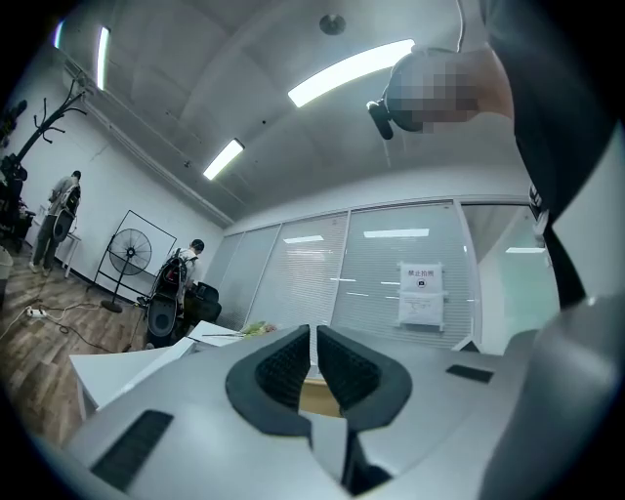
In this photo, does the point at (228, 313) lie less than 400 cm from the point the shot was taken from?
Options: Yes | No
Yes
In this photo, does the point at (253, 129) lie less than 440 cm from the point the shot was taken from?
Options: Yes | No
Yes
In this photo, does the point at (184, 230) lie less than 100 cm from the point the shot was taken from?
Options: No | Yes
No
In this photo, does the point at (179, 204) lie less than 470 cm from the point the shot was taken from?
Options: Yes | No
Yes
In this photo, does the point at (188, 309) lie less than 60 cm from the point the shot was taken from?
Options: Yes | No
No
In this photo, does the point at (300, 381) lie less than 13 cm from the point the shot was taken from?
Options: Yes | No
Yes
